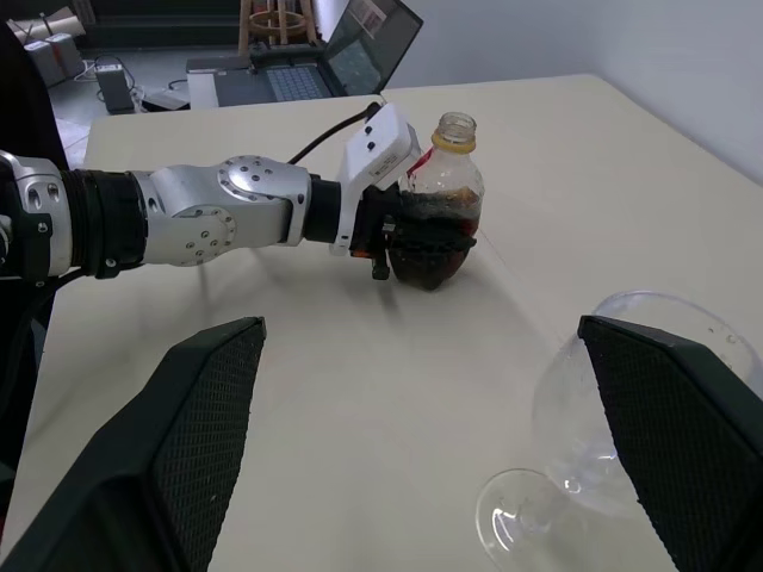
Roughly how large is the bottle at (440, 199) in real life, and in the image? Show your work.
True span ≈ 15.1 cm
Opposite edges: (423, 289), (458, 112)
Span in pixels = √((458 − 423)² + (289 − 112)²) = 180 px
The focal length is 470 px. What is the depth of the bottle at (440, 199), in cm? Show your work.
Depth = focal length × true span / span in pixels = 470 × 15.1 / 180 = 39.4 cm
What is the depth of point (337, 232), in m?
0.358
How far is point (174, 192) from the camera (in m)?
0.302
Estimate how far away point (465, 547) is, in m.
0.280
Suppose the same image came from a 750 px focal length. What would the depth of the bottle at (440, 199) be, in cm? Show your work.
Depth = focal length × true span / span in pixels = 750 × 15.1 / 180 = 62.9 cm
